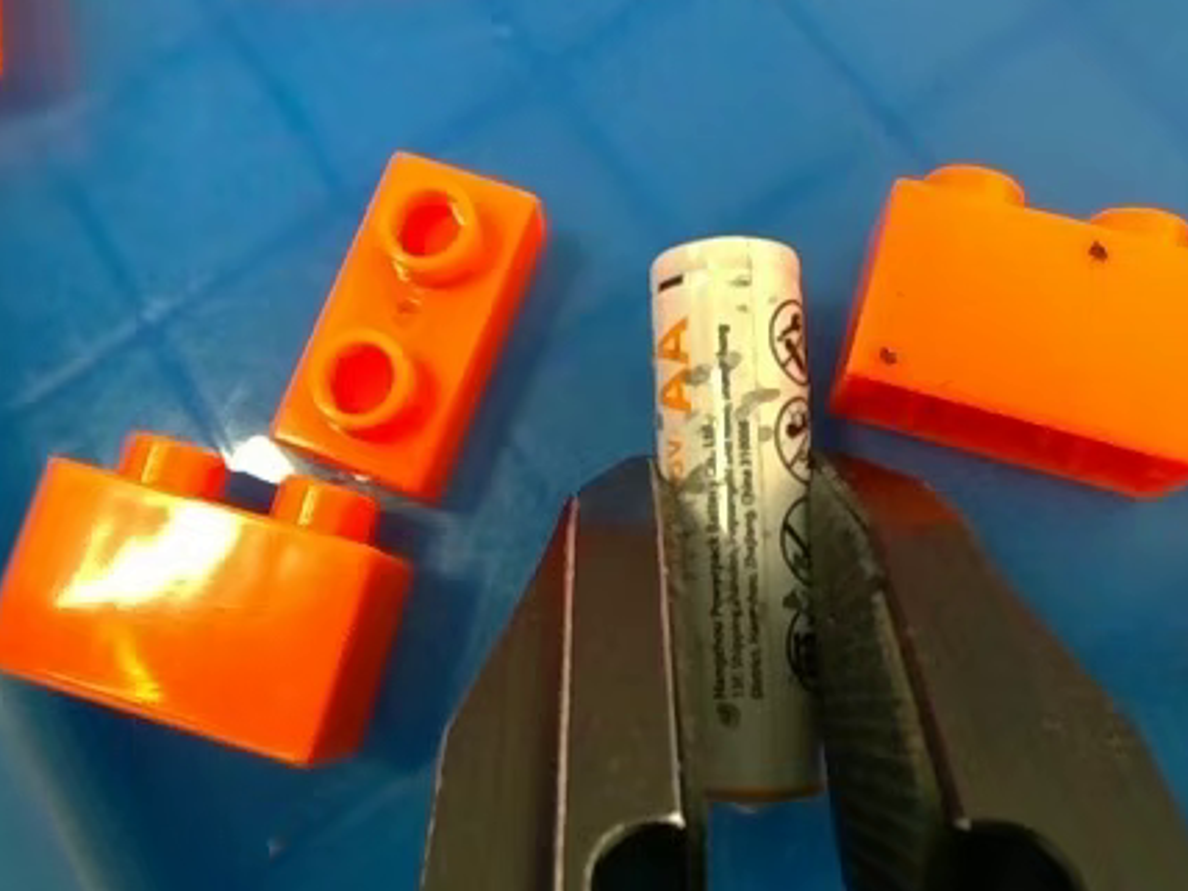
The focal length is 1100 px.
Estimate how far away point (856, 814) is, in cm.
7.5
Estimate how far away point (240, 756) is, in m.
0.103
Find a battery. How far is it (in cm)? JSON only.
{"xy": [734, 514], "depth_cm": 9.1}
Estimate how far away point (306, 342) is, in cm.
11.6
